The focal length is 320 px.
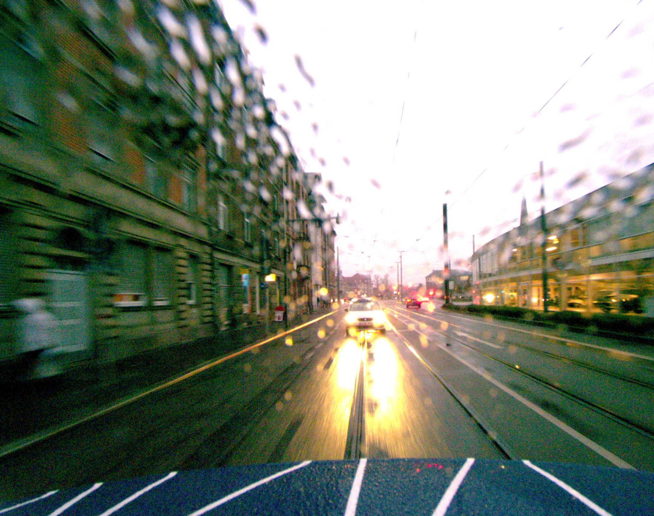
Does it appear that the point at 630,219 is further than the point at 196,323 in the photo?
Yes

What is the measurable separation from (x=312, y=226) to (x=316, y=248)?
28.4 meters

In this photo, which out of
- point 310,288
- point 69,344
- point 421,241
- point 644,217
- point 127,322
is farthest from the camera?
point 310,288

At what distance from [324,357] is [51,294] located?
6.51 meters

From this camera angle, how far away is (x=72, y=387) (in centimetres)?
670

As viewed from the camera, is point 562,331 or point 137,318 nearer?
point 137,318

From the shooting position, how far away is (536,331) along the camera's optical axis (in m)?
12.5

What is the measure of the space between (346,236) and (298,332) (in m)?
9.36

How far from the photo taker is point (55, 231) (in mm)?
8078

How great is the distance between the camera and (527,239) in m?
25.5

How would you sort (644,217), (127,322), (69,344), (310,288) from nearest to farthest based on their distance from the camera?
(69,344) < (127,322) < (644,217) < (310,288)

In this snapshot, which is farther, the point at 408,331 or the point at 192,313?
the point at 408,331

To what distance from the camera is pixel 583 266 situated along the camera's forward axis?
56.9 feet

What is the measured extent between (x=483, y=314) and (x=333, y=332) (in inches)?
487

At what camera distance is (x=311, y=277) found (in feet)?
115

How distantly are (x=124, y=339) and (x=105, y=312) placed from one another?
3.35 ft

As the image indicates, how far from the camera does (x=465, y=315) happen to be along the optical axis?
24286 millimetres

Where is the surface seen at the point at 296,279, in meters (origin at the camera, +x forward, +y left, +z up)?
(30.04, 2.71, -2.12)

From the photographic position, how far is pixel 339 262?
70779 millimetres

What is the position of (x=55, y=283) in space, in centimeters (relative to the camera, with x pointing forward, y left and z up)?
(818, 622, -67)

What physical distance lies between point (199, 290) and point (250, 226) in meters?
7.36

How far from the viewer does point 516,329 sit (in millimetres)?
13345

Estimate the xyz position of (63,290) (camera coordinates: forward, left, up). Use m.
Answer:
(8.36, 6.20, -0.85)
